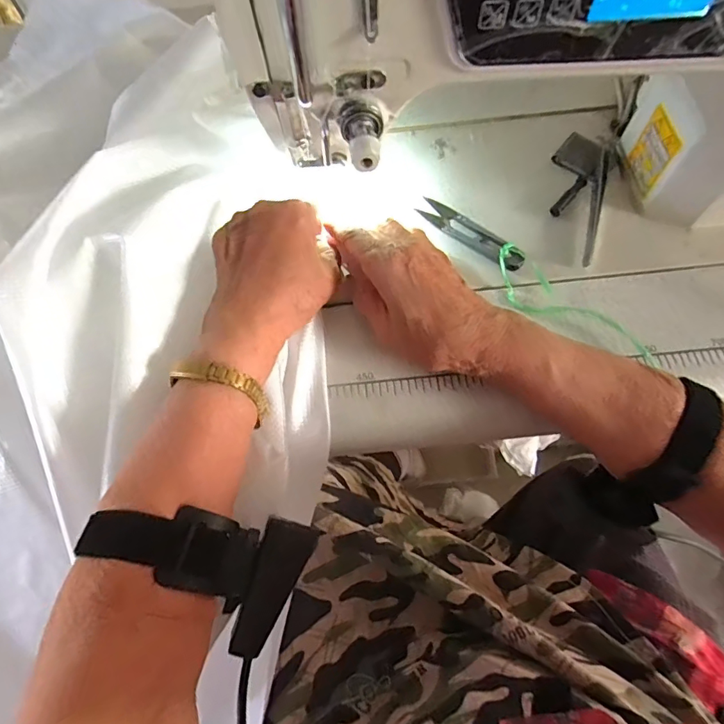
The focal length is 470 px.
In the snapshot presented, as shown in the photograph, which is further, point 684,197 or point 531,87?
point 531,87

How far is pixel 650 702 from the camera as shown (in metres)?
0.341

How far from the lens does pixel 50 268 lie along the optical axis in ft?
0.855

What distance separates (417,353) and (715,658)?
14.06 inches

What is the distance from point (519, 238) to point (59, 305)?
0.324 m

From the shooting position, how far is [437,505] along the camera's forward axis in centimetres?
89.8

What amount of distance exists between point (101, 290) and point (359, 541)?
30.3 cm

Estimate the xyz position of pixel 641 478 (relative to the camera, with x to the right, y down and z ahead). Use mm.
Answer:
(167, 70, 279)

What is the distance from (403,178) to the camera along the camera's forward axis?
0.398 metres

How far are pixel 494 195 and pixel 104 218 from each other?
0.971ft

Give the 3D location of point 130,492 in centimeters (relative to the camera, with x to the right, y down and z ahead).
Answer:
(-11.2, 6.3, 22.5)

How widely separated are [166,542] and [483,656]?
0.274 metres

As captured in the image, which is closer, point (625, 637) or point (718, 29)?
point (718, 29)

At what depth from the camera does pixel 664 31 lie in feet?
0.743

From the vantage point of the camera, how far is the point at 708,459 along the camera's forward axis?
26.4 cm

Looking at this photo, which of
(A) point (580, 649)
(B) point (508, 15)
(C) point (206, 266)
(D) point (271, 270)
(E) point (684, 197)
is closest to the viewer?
(B) point (508, 15)

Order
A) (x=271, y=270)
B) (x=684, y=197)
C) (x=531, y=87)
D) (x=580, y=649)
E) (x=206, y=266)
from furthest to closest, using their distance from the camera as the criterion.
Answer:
1. (x=531, y=87)
2. (x=580, y=649)
3. (x=684, y=197)
4. (x=206, y=266)
5. (x=271, y=270)

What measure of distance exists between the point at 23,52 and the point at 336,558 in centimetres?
60.1

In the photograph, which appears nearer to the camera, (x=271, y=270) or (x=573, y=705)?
(x=271, y=270)

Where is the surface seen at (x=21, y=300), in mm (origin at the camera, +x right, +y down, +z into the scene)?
(-182, -33, 248)

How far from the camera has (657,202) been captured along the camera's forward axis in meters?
0.355

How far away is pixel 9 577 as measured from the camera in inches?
11.52

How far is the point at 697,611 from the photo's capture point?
406 millimetres
